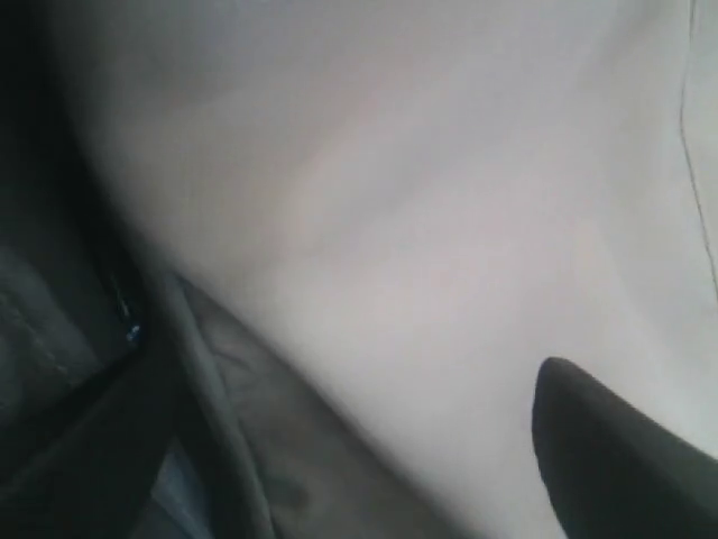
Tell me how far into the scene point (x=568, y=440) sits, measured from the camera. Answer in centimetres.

10.4 cm

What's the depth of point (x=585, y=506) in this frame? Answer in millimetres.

98 mm

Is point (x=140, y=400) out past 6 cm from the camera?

Yes

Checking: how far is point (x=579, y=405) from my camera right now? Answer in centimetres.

10.0 cm

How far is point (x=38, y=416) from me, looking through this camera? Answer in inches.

3.3 in

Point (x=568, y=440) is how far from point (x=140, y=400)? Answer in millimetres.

79 mm

